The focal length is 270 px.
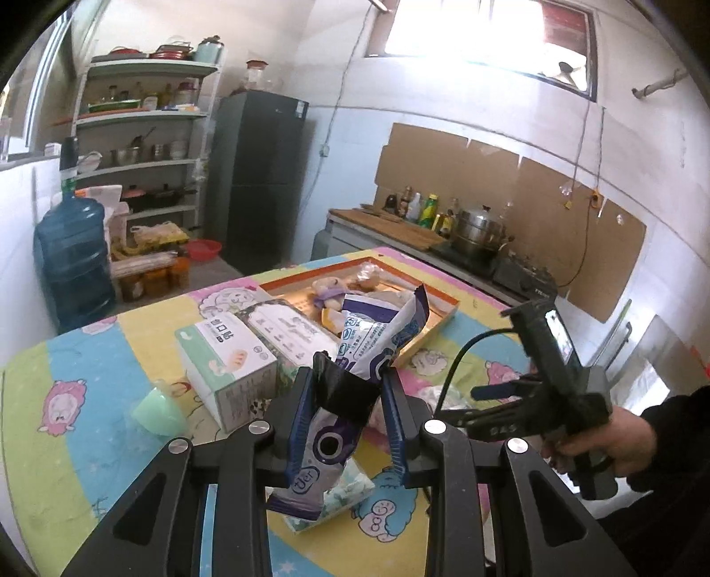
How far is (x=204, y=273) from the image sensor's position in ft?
3.38

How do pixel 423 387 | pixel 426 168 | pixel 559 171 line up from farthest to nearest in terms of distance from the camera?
pixel 426 168
pixel 559 171
pixel 423 387

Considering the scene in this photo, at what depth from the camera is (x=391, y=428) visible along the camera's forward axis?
8.4 centimetres

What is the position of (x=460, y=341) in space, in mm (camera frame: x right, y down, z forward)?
(193, 65, 448)

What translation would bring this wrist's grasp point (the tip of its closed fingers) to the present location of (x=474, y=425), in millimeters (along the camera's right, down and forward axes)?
(104, 68, 67)

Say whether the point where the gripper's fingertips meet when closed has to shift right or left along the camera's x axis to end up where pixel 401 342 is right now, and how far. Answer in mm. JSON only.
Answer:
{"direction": "right", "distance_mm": 22}

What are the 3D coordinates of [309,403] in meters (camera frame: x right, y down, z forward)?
(-0.015, 0.037, 0.097)

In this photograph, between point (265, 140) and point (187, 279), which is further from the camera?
point (265, 140)

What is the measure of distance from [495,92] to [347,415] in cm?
190.7

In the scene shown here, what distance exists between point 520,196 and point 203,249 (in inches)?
67.36

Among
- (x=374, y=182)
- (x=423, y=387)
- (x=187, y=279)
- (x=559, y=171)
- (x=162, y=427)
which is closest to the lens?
(x=162, y=427)

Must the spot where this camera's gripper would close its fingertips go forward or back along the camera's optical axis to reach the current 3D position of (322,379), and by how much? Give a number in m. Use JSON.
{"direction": "back", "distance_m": 0.020}

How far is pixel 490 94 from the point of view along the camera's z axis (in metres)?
1.15

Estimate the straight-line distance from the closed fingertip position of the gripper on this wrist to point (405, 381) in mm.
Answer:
223

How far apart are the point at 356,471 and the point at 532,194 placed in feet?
5.38

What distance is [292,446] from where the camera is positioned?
0.07m

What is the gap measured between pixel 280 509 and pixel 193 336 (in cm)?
19.3

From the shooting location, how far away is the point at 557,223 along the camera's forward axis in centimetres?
117.0

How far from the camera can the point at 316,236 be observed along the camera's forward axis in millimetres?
1914

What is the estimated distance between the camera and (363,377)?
0.11 m

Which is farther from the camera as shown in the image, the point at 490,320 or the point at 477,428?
the point at 490,320

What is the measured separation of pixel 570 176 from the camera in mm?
1039

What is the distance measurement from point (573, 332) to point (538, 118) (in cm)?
129.8

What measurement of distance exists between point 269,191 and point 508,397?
2.14 metres

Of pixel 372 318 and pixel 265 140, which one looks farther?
pixel 265 140

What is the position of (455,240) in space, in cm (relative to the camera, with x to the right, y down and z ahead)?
(50.2, -30.4, 121.8)

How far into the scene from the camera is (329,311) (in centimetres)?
36.4
